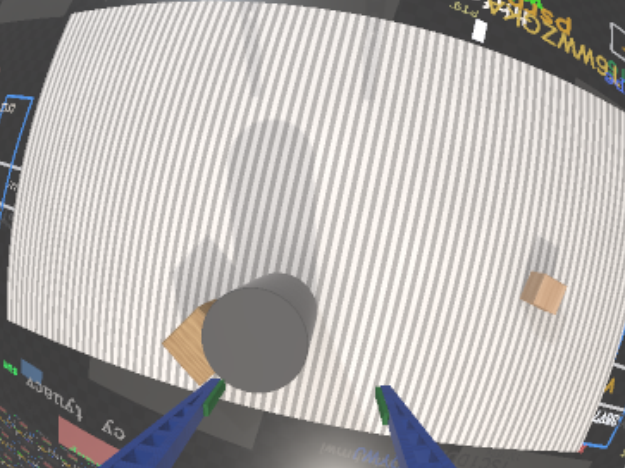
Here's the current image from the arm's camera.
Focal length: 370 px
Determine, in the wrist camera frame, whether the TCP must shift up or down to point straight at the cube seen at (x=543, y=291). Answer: up
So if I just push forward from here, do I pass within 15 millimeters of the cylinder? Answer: no
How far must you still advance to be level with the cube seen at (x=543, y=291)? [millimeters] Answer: 95
